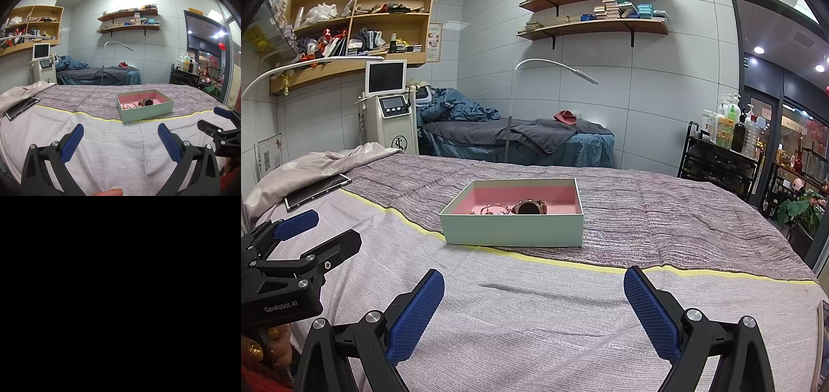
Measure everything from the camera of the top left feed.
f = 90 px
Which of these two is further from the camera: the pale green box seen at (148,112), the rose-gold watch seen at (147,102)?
The rose-gold watch.
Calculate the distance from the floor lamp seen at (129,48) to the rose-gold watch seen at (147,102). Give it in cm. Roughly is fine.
Approx. 107 centimetres.
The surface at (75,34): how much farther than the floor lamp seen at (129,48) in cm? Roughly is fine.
Approx. 81 centimetres.
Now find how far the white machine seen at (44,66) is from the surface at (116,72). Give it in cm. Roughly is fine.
Approx. 111 centimetres.
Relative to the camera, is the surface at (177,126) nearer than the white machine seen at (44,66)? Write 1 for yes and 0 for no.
1
